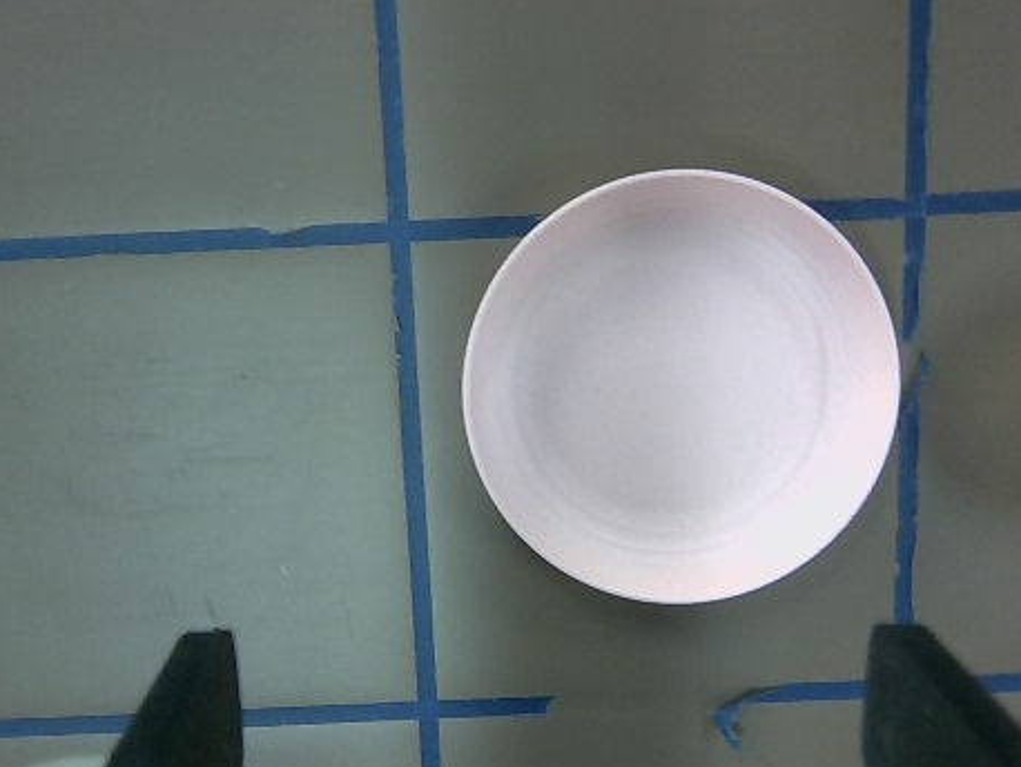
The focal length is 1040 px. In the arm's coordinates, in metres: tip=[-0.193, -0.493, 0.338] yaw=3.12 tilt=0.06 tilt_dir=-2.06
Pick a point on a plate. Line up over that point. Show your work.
Plate: pixel (681, 420)
Going straight down, the gripper lands at: (498, 380)
Offset right in the picture ≈ 0.085 m
Offset up in the picture ≈ -0.021 m
Picture right, in the arm's axes = (cos(yaw), sin(yaw)) = (cos(3.12), sin(3.12)) = (-1.000, 0.022)
Picture up, in the arm's axes = (-sin(yaw), cos(yaw)) = (-0.022, -1.000)
Move = offset right × picture right + offset up × picture up = 0.085 × (-1.000, 0.022) + (-0.021) × (-0.022, -1.000) = (-0.085, 0.023) m
Goal = tip + move = (-0.193, -0.493) + (-0.085, 0.023) = (-0.278, -0.470) m
Distance to move = √((-0.085)² + 0.023²) = 0.088 m
Lined up before moving (within 0.02 m)? 0.088 ≥ 0.02, so no
